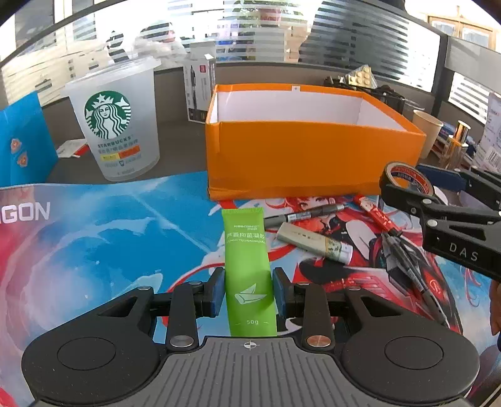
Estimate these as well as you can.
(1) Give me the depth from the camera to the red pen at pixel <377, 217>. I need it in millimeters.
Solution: approximately 257 mm
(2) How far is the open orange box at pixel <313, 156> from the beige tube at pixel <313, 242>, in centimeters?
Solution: approximately 9.6 cm
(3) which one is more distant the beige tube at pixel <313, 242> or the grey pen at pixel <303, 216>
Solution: the grey pen
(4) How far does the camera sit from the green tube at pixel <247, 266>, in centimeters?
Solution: approximately 14.6 cm
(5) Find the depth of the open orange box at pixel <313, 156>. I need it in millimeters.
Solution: approximately 249 mm
